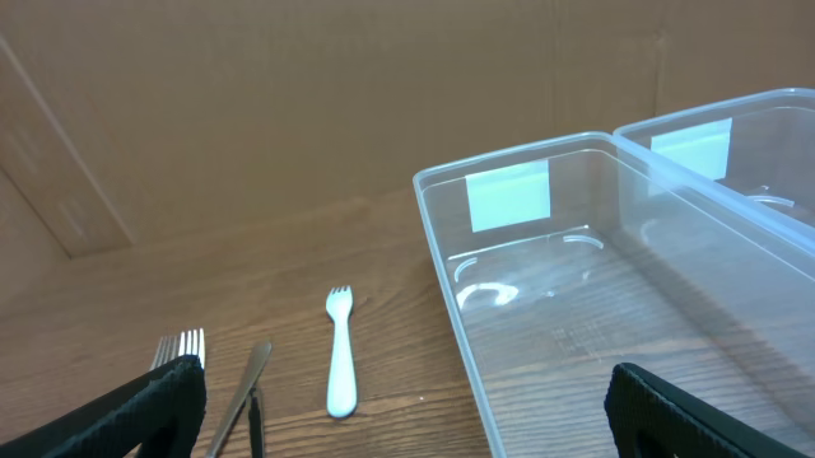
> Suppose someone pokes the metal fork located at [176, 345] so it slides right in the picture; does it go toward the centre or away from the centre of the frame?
Toward the centre
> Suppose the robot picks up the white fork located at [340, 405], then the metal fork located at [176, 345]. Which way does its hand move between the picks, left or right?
Left
